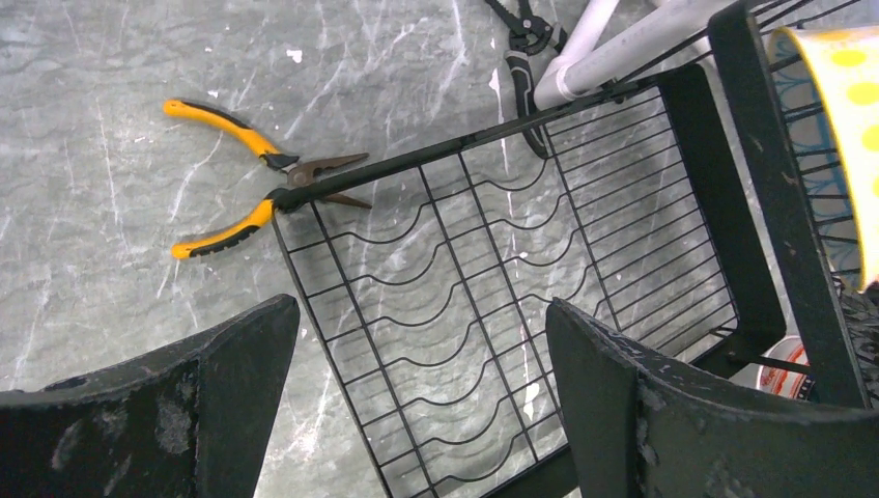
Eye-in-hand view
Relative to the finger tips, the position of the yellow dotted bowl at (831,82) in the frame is higher.
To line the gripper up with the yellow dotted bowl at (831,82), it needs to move 5.7 inches right.
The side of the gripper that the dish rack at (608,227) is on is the right.
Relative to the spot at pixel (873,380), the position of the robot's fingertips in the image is higher.
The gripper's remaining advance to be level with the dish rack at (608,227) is 8.9 inches.
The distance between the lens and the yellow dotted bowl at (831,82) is 6.2 inches.
